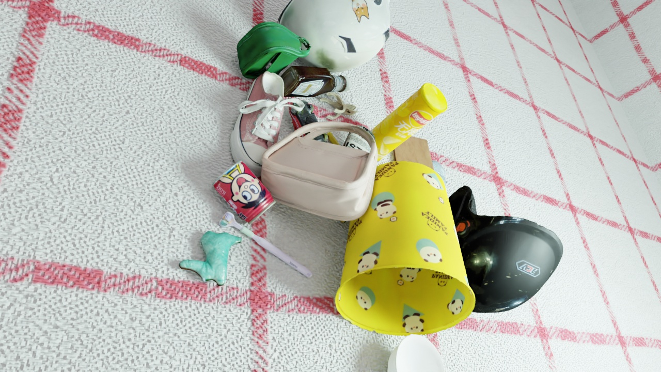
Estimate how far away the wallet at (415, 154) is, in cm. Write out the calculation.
Edges: (393, 151), (431, 159)
Physical size ≈ 9.6 cm
Apparent size = √((431 - 393)² + (159 - 151)²) = 39 px
Focal length ≈ 470 px
Distance = focal length × physical size / apparent size = 470 × 9.6 / 39 = 115.7 cm
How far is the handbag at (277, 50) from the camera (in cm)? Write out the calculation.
Edges: (236, 50), (309, 50)
Physical size ≈ 14.8 cm
Apparent size = 309 - 236 = 73 px
Distance = focal length × physical size / apparent size = 470 × 14.8 / 73 = 95.3 cm
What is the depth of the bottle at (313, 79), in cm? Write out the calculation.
Edges: (282, 81), (346, 81)
Physical size ≈ 14.1 cm
Apparent size = 346 - 282 = 64 px
Distance = focal length × physical size / apparent size = 470 × 14.1 / 64 = 103.5 cm
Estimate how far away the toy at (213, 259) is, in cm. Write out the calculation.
Edges: (223, 232), (205, 281)
Physical size ≈ 8.2 cm
Apparent size = √((223 - 205)² + (281 - 232)²) = 52 px
Distance = focal length × physical size / apparent size = 470 × 8.2 / 52 = 74.1 cm
